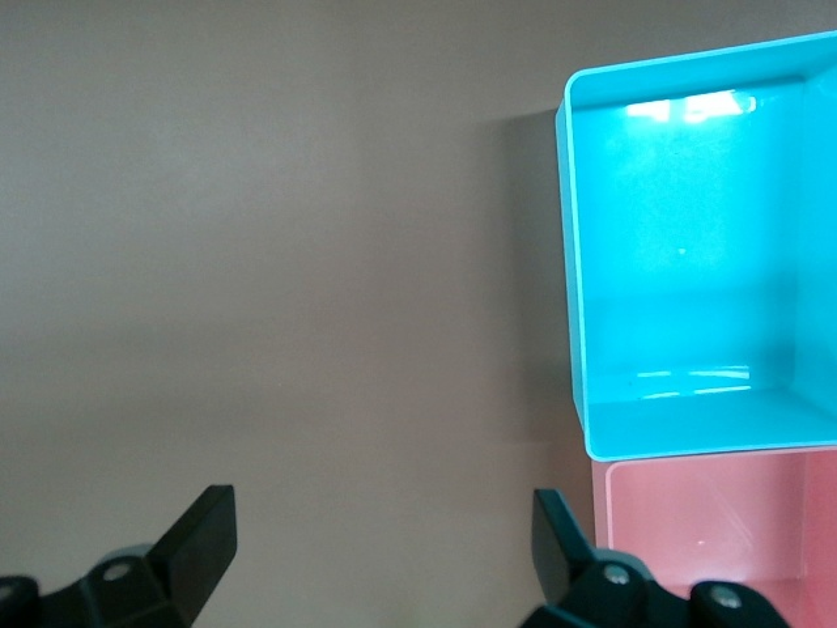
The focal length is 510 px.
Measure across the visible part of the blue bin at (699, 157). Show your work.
True size ≈ 31.6 cm
Edge pixels: (694, 54), (720, 450)
Size in the image = √((720 − 694)² + (450 − 54)²) = 397 px
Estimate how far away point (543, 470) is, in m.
0.550
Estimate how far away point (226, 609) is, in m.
0.622
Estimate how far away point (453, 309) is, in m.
0.517
